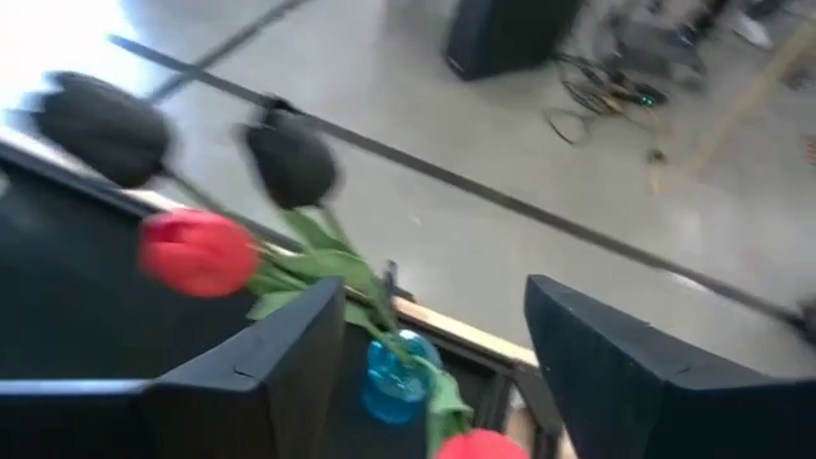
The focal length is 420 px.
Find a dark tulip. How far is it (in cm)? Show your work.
Pixel: (97, 120)
Edges: (82, 160), (127, 93)
Apparent size = sqrt((127 - 82)^2 + (160 - 93)^2) = 81 px
Actual size: about 2.9 cm
Depth = focal length * actual size / apparent size = 420 * 2.9 / 81 = 15.0 cm
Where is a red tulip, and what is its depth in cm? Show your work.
Pixel: (199, 256)
Edges: (198, 211), (198, 296)
Apparent size = 296 - 211 = 85 px
Actual size: about 3.6 cm
Depth = focal length * actual size / apparent size = 420 * 3.6 / 85 = 17.8 cm
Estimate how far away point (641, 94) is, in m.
2.374
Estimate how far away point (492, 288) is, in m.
1.481
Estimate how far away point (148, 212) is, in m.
0.477
